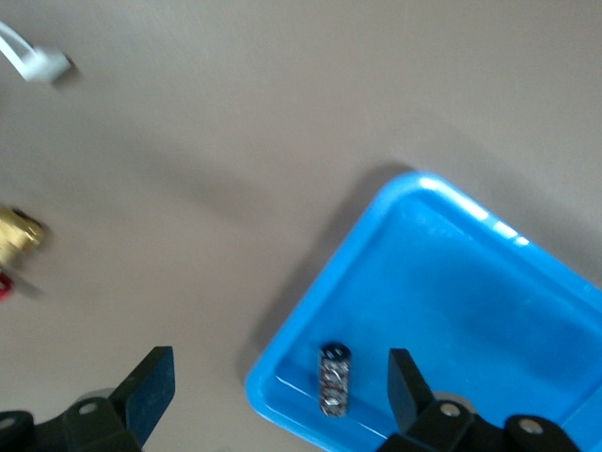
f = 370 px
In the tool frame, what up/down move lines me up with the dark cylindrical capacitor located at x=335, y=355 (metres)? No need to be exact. 0.06 m down
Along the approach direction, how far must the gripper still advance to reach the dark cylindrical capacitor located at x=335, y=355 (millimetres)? 159 mm
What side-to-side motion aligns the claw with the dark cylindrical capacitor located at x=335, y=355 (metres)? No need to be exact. 0.04 m right
